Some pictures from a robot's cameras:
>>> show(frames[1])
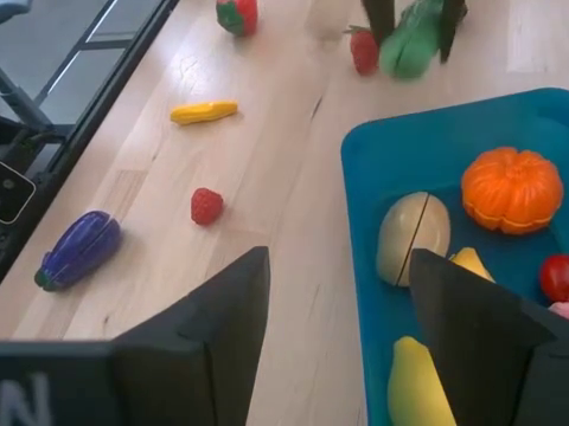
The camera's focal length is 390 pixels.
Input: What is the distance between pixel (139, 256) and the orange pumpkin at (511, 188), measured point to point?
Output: 26.7 cm
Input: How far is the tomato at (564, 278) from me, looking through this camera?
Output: 19.6 cm
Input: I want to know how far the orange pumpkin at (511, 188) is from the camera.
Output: 20.4 cm
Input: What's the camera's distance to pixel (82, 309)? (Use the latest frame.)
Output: 30.3 cm
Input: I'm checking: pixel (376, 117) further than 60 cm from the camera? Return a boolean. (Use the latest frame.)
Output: False
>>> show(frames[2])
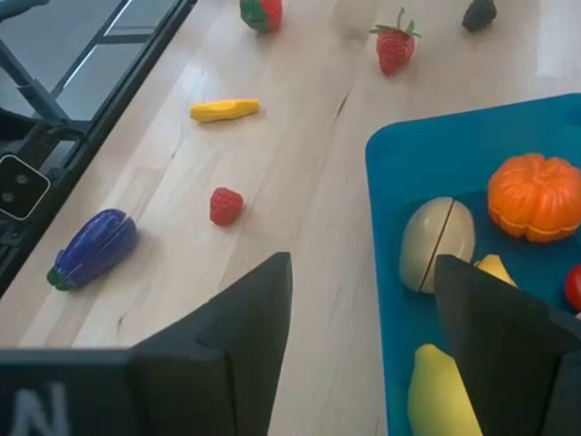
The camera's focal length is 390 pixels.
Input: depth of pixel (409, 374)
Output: 21.1 cm
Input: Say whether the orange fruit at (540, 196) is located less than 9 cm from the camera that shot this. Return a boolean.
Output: False
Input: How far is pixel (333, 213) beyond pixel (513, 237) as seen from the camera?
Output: 5.3 cm
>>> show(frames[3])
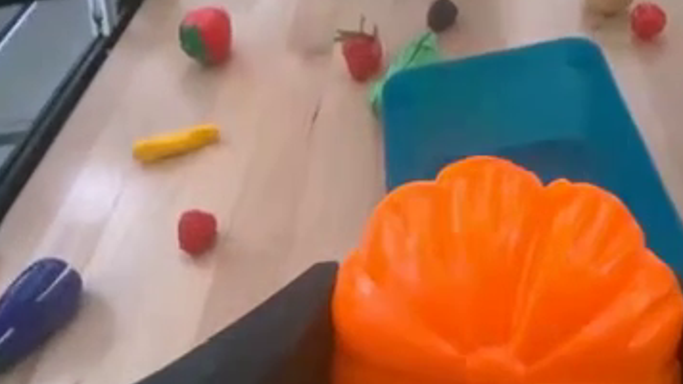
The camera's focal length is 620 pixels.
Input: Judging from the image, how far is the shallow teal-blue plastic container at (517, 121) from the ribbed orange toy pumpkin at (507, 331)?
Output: 32.8 cm
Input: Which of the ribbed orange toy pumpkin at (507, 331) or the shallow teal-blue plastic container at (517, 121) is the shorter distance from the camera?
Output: The ribbed orange toy pumpkin
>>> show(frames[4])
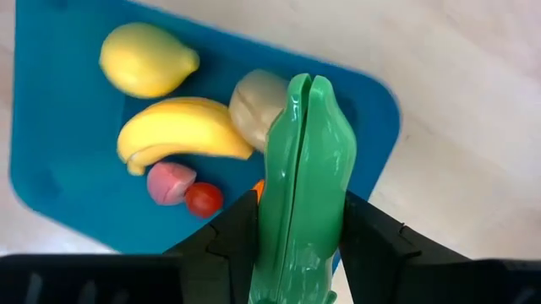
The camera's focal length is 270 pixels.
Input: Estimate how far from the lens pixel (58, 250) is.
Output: 26.3 cm
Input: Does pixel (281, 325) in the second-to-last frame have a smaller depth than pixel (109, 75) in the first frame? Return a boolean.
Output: True
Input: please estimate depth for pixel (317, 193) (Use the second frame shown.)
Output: 29.8 cm
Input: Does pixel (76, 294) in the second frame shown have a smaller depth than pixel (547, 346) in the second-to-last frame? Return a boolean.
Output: False
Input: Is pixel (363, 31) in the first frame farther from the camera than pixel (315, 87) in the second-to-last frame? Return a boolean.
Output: False
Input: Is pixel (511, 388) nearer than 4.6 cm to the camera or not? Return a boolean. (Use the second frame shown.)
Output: False
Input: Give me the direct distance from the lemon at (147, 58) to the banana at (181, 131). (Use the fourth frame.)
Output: 4.4 cm
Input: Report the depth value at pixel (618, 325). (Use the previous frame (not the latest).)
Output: 7.7 cm
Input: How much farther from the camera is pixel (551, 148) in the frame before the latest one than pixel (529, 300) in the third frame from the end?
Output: 31.1 cm
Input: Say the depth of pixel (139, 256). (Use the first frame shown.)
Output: 31.3 cm
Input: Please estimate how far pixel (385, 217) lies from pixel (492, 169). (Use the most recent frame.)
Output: 11.3 cm
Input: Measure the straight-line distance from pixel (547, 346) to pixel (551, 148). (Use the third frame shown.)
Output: 32.9 cm
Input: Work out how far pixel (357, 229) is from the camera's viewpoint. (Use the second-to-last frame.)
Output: 38.8 cm
